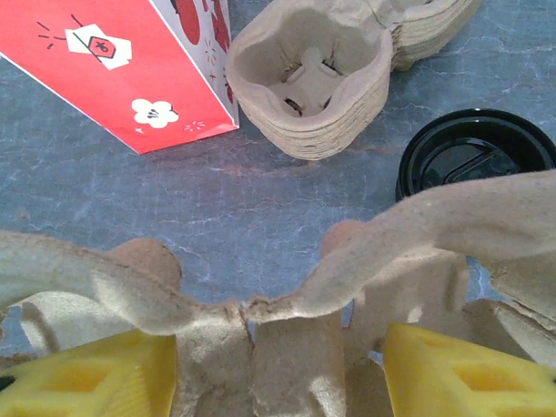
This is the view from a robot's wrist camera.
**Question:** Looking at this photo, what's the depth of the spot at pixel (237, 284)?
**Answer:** It's roughly 30.1 centimeters from the lens.

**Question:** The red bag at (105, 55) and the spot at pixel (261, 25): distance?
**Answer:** About 11.0 centimeters.

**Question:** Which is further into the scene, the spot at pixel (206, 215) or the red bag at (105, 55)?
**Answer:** My answer is the spot at pixel (206, 215).

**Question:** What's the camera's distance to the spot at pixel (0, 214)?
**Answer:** Estimated at 38.7 centimeters.

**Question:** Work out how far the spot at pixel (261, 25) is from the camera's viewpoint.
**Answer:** Roughly 26.0 centimeters.

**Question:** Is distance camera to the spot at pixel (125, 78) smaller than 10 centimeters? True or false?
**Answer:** false

